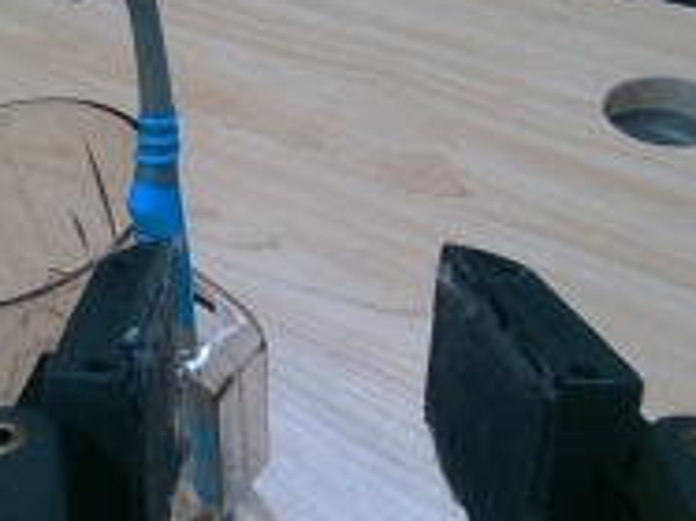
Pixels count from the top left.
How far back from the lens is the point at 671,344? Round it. Approx. 0.27 metres.
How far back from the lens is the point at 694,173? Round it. Approx. 0.33 metres.
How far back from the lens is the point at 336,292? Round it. Approx. 0.29 metres.
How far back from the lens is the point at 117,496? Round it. Approx. 0.08 metres.
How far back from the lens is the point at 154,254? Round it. Approx. 0.10 metres.
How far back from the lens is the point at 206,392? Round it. Approx. 0.17 metres.
